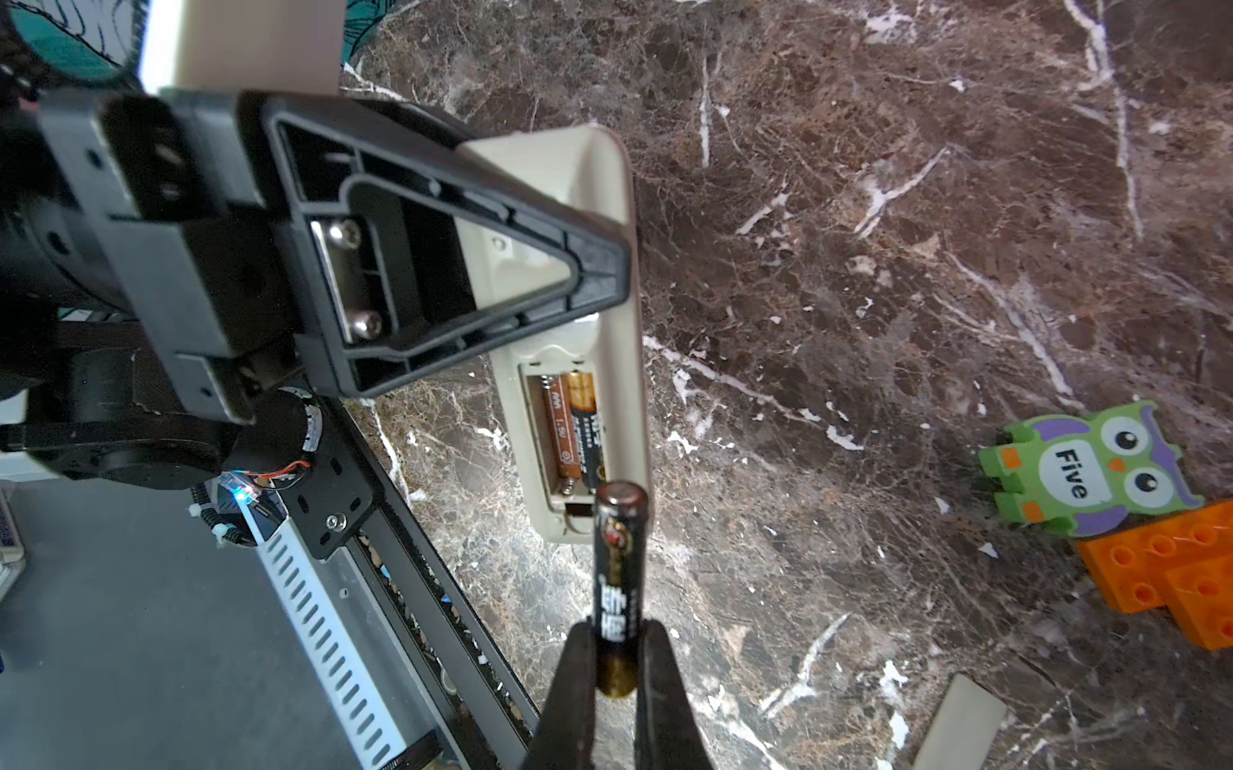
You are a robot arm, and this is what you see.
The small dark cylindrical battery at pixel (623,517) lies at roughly 7.8 centimeters from the camera.
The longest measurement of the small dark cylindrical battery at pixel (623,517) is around 4.2 centimeters.
